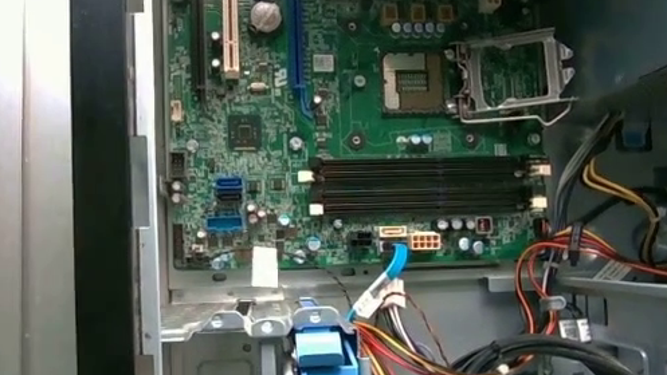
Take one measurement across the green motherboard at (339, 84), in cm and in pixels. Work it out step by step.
Real size ≈ 24.3 cm
Edge pixels: (168, 87), (547, 82)
Apparent size = sqrt((547 - 168)^2 + (87 - 82)^2) = 379 px
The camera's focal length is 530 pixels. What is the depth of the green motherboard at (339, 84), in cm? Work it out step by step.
Depth = focal length * real size / apparent size = 530 * 24.3 / 379 = 34.0 cm
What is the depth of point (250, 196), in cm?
33.9
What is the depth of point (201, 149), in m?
0.338
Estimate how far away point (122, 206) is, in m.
0.179
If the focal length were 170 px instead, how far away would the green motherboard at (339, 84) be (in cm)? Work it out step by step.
Depth = focal length * real size / apparent size = 170 * 24.3 / 379 = 10.9 cm
